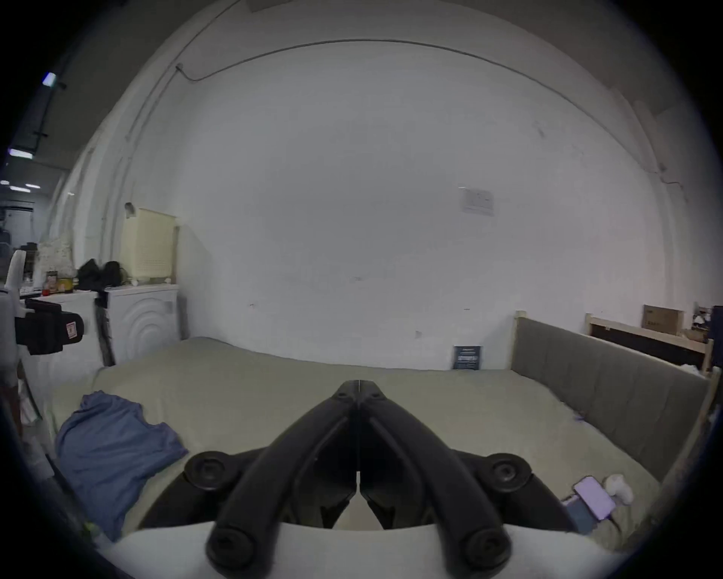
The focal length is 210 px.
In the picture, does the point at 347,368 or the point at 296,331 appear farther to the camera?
the point at 296,331

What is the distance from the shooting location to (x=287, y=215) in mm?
1145

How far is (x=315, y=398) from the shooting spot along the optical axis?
72.9 centimetres

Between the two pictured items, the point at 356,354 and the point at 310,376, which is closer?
the point at 310,376

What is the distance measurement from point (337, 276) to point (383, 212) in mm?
431

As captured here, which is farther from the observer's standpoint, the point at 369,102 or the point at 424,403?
the point at 369,102

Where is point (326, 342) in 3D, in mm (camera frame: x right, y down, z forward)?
(-194, 290, 1152)

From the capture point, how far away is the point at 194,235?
1197 millimetres

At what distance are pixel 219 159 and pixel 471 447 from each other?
2083 mm

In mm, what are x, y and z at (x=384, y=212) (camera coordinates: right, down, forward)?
(122, -420, 1107)

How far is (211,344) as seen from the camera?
1097 millimetres

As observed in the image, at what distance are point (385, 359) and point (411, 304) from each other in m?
0.336

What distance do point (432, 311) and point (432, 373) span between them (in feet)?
1.094

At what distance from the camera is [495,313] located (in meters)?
1.081

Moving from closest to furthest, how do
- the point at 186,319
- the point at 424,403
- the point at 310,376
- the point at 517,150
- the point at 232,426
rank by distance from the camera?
the point at 232,426
the point at 424,403
the point at 310,376
the point at 517,150
the point at 186,319

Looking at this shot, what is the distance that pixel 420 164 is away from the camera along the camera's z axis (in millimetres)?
1075

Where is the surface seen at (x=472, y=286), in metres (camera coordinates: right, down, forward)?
(0.614, -0.019, 1.089)

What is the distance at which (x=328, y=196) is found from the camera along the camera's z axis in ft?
3.691

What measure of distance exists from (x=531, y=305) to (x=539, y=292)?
10.3 centimetres

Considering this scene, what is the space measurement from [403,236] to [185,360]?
1317mm

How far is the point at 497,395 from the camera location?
2.362ft

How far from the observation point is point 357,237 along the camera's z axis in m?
1.124

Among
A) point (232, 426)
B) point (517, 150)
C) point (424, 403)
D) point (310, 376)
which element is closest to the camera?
point (232, 426)
